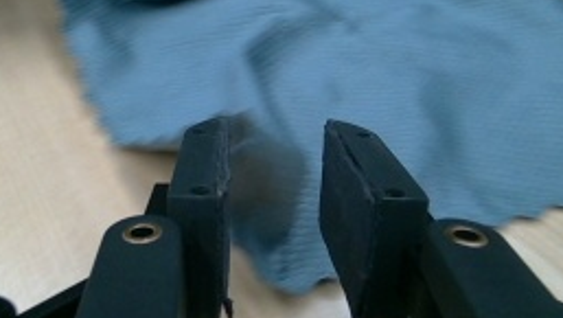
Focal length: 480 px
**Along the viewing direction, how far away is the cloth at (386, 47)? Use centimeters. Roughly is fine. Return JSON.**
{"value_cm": 22}

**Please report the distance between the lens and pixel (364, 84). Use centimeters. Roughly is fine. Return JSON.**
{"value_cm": 20}

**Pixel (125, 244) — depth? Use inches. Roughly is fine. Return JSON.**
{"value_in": 3}

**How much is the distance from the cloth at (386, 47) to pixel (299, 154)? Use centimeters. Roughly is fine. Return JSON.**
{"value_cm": 7}

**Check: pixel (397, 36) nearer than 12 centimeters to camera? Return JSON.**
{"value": false}

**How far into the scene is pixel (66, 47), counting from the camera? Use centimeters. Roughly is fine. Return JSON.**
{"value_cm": 22}

